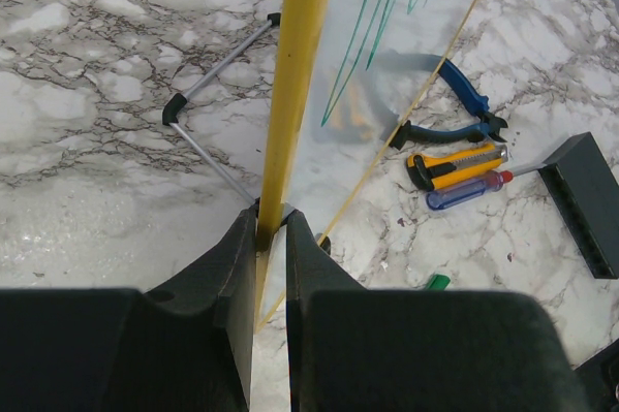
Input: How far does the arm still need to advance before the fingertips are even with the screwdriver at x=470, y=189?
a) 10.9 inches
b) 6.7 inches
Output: b
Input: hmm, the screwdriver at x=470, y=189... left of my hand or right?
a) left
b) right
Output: b
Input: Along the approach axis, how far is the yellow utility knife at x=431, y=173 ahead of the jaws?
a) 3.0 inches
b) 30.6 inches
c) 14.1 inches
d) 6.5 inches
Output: d
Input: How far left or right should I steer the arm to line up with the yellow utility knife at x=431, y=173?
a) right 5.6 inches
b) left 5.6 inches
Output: a
